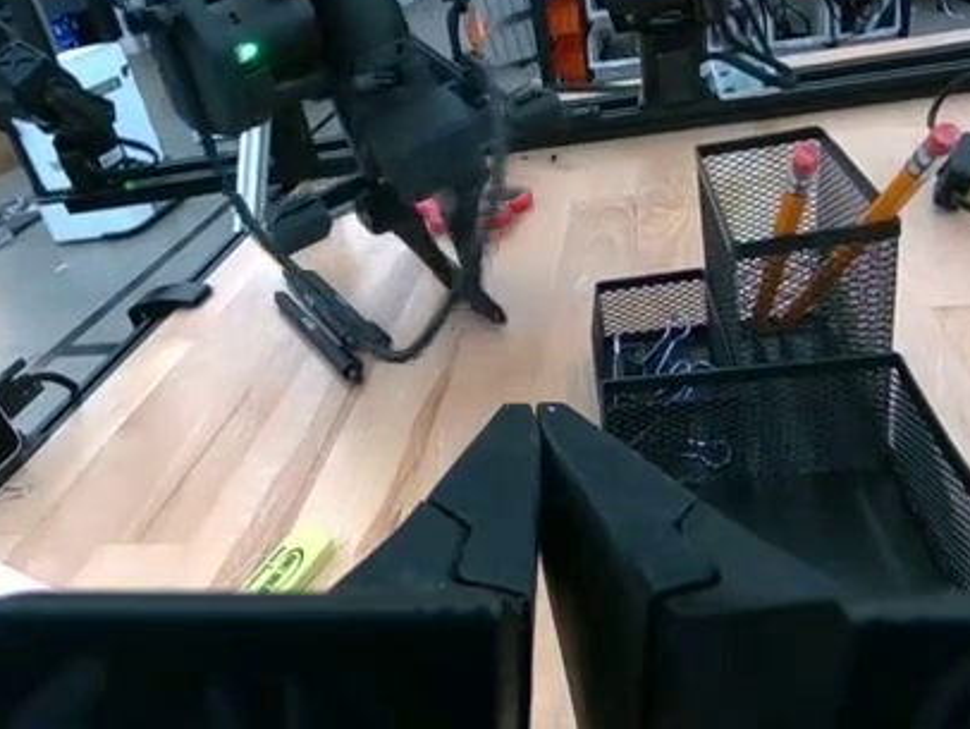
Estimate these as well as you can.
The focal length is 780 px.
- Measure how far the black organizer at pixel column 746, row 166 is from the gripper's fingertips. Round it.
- about 25 centimeters
